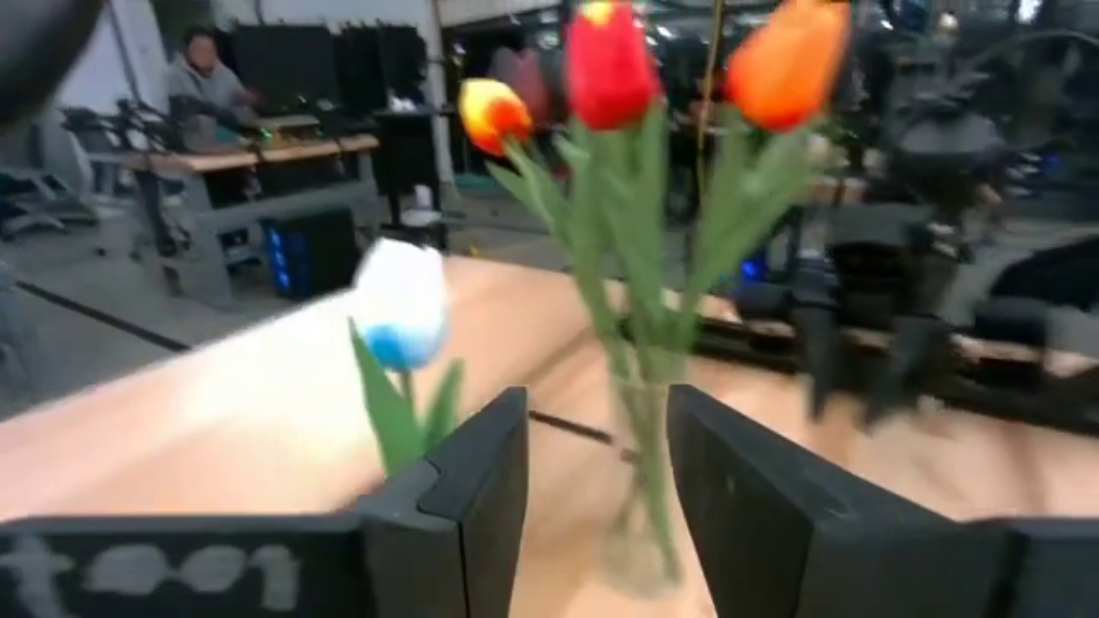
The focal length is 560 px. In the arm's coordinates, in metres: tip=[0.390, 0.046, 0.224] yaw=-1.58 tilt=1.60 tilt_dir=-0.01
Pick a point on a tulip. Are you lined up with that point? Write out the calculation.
Tulip: at (783, 66)
Where the gripper would land if it went straight down: below the image
Error right in the image ~ 0.070 m
Error up in the image ~ 0.114 m
Image right, in the arm's axes = (cos(yaw), sin(yaw)) = (cos(-1.58), sin(-1.58)) = (-0.009, -1.000)
Image up, in the arm's axes = (-sin(yaw), cos(yaw)) = (1.000, -0.009)
Move = error right * image right + error up * image up = 0.070 * (-0.009, -1.000) + 0.114 * (1.000, -0.009) = (0.113, -0.071) m
New position = tip + move = (0.390, 0.046) + (0.113, -0.071) = (0.503, -0.025) m
Length of the move = sqrt(0.113**2 + (-0.071)**2) = 0.133 m
Lined up (within 0.02 m)? 0.133 >= 0.02, so no
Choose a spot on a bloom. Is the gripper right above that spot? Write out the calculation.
Bloom: at (612, 83)
Where the gripper would land if it went straight down: below the image
Error right in the image ~ 0.011 m
Error up in the image ~ 0.135 m
Image right, in the arm's axes = (cos(yaw), sin(yaw)) = (cos(-1.58), sin(-1.58)) = (-0.009, -1.000)
Image up, in the arm's axes = (-sin(yaw), cos(yaw)) = (1.000, -0.009)
Move = error right * image right + error up * image up = 0.011 * (-0.009, -1.000) + 0.135 * (1.000, -0.009) = (0.135, -0.012) m
New position = tip + move = (0.390, 0.046) + (0.135, -0.012) = (0.525, 0.034) m
Length of the move = sqrt(0.135**2 + (-0.012)**2) = 0.136 m
Lined up (within 0.02 m)? 0.136 >= 0.02, so no
